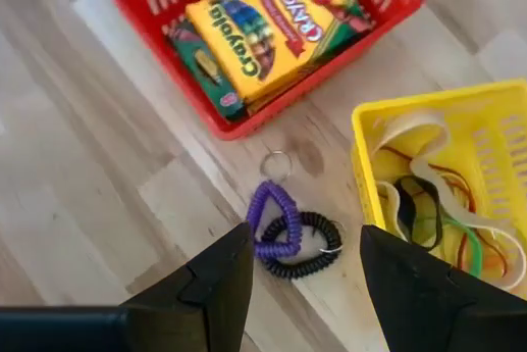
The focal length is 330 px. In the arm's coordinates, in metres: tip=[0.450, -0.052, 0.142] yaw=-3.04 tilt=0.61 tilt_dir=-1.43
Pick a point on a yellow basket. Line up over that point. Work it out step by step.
Yellow basket: pixel (499, 151)
Where the gripper would land: (303, 258)
Gap right in the image: about 0.133 m
Gap up in the image: about 0.069 m
Image right, in the arm's axes = (cos(yaw), sin(yaw)) = (cos(-3.04), sin(-3.04)) = (-0.995, -0.101)
Image up, in the arm's axes = (-sin(yaw), cos(yaw)) = (0.101, -0.995)
Move = gap right * image right + gap up * image up = 0.133 * (-0.995, -0.101) + 0.069 * (0.101, -0.995) = (-0.125, -0.082) m
Goal = tip + move = (0.450, -0.052) + (-0.125, -0.082) = (0.325, -0.134) m
Length of the move = sqrt((-0.125)^2 + (-0.082)^2) = 0.149 m
Lined up before the move (within 0.02 m)? 0.149 >= 0.02, so no
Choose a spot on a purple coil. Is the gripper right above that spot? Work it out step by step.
Purple coil: pixel (268, 250)
Where the gripper would land: (303, 258)
Gap right in the image: about -0.022 m
Gap up in the image: about 0.005 m
Image right, in the arm's axes = (cos(yaw), sin(yaw)) = (cos(-3.04), sin(-3.04)) = (-0.995, -0.101)
Image up, in the arm's axes = (-sin(yaw), cos(yaw)) = (0.101, -0.995)
Move = gap right * image right + gap up * image up = -0.022 * (-0.995, -0.101) + 0.005 * (0.101, -0.995) = (0.022, -0.003) m
Goal = tip + move = (0.450, -0.052) + (0.022, -0.003) = (0.472, -0.055) m
Length of the move = sqrt(0.022^2 + (-0.003)^2) = 0.022 m
Lined up (within 0.02 m)? 0.022 >= 0.02, so no
